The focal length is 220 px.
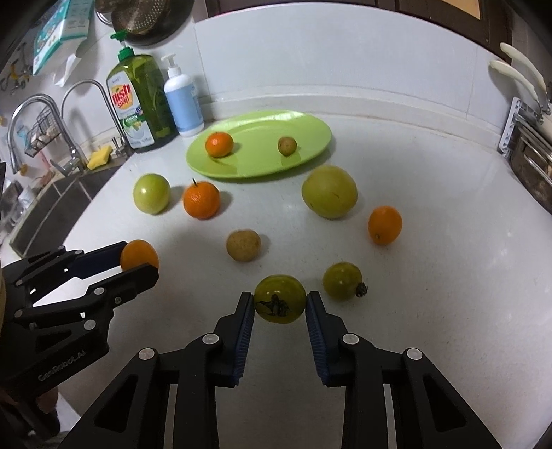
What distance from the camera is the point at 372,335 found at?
130 mm

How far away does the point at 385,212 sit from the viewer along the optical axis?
0.555ft

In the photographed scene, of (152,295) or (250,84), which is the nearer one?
(152,295)

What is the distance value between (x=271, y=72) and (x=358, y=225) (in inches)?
14.16

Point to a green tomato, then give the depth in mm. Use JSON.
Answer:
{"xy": [280, 299], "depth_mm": 108}

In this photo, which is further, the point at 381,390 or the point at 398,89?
the point at 398,89

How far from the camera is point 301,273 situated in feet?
0.56

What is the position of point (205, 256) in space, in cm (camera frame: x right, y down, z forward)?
(-6.5, 2.9, 19.4)

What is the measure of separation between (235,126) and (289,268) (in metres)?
0.30

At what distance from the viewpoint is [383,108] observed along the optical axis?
35.8 cm

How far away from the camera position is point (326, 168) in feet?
0.62

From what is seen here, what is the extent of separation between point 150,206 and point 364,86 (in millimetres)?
427

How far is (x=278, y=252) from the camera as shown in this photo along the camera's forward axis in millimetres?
189

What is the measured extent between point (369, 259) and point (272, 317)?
10.6 centimetres

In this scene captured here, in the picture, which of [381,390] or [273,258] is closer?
[381,390]

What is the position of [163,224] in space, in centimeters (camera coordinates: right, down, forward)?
(-13.2, -0.2, 23.2)

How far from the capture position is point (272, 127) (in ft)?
1.17

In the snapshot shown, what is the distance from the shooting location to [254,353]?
132mm
